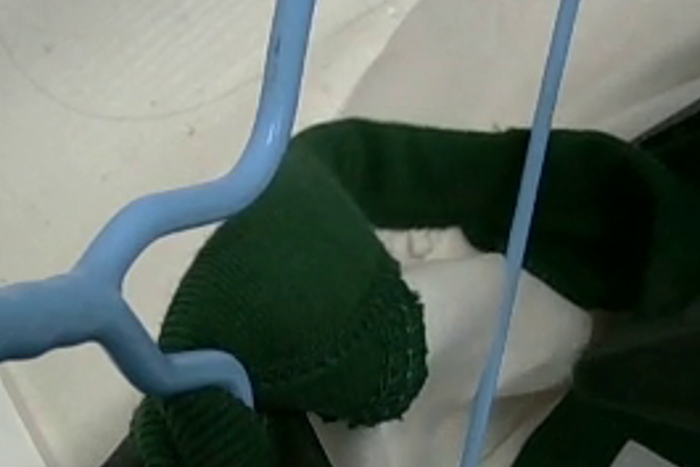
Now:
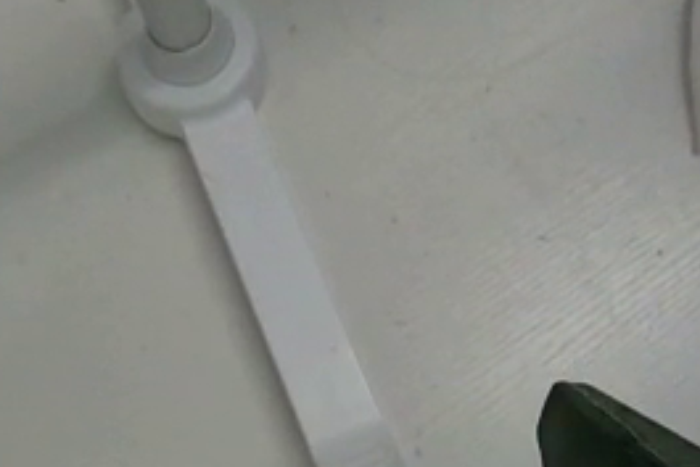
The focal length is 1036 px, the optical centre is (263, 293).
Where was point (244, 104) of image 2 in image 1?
out of view
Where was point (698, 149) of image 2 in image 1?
hidden
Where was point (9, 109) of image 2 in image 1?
out of view
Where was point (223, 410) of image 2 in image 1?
out of view
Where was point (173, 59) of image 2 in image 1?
out of view
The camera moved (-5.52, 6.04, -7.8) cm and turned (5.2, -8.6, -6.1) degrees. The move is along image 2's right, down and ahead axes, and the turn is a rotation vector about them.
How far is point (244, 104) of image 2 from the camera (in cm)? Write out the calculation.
Same point in image 1: out of view, so can't triangulate
Estimated depth ≈ 39.9 cm
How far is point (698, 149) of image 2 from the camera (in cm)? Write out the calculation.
Same point in image 1: hidden, so can't triangulate
Estimated depth ≈ 39.4 cm
